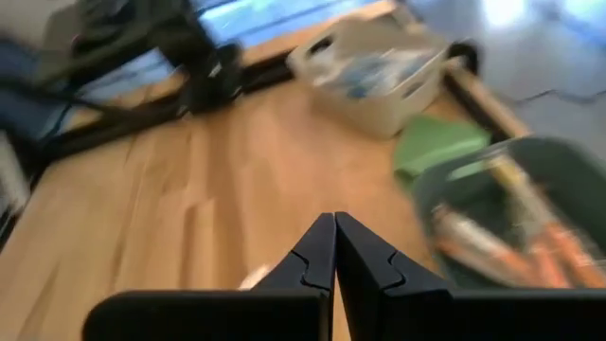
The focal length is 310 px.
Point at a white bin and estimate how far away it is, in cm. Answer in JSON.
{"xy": [380, 114], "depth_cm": 38.3}
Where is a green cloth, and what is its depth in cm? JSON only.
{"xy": [436, 140], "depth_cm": 37.4}
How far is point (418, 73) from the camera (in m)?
0.365
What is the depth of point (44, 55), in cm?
80.7
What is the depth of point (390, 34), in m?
0.448
